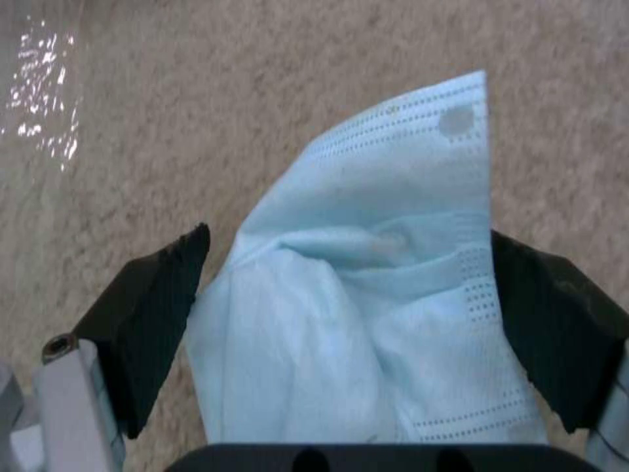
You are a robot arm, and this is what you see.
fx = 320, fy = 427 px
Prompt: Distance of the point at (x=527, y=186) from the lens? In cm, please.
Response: Looking through the camera, the point at (x=527, y=186) is about 12.9 cm away.

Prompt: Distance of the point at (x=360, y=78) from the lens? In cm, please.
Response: Looking through the camera, the point at (x=360, y=78) is about 15.3 cm away.

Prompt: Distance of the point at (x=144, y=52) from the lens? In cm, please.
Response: Looking through the camera, the point at (x=144, y=52) is about 16.6 cm away.

